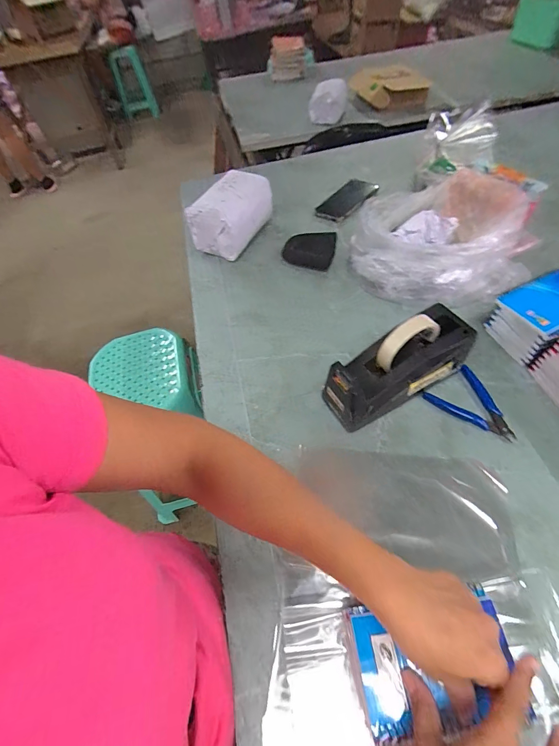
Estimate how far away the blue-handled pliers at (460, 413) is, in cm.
50.0
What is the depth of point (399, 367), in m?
0.439
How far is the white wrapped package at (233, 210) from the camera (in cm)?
77.4
